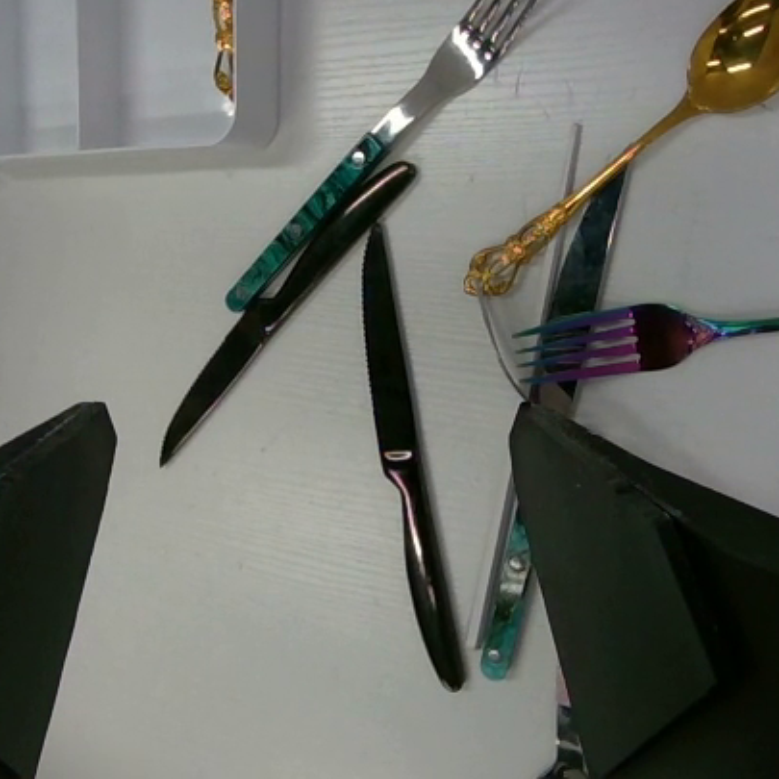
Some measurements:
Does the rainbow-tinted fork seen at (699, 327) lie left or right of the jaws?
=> right
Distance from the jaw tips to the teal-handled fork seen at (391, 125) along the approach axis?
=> around 8.0 inches
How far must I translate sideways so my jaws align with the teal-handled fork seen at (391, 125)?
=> right 1.4 inches
